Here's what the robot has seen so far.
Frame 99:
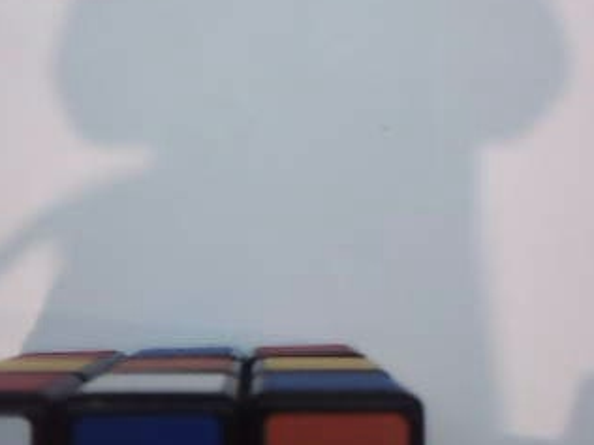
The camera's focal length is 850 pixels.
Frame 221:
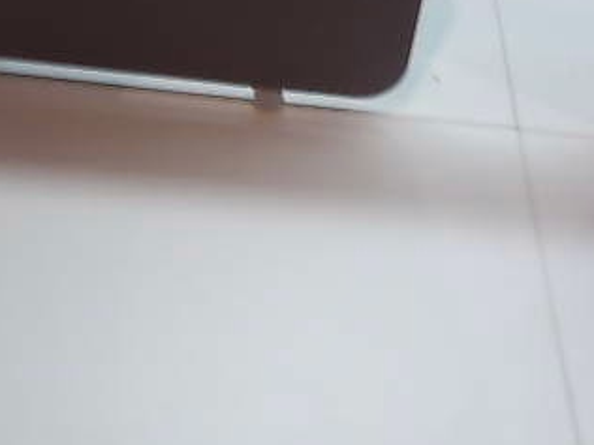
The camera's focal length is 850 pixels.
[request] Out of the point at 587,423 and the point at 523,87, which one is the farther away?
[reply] The point at 523,87
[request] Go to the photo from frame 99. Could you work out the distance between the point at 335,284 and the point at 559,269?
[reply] Approx. 38 mm
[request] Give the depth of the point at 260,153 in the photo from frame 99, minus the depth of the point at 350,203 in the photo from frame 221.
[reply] -474 mm
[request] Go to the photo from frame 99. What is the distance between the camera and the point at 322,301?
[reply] Approx. 143 mm
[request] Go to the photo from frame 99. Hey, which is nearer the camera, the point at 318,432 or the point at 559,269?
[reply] The point at 318,432
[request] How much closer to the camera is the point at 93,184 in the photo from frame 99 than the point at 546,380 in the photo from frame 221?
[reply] 379 mm
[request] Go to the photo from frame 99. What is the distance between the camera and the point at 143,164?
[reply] Approx. 143 mm
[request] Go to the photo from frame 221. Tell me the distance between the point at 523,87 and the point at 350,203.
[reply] Approx. 217 mm
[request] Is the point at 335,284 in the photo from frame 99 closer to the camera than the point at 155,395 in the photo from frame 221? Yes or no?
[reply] Yes
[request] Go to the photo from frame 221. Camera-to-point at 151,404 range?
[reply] Approx. 486 mm
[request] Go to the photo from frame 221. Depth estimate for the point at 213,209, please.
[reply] Approx. 600 mm
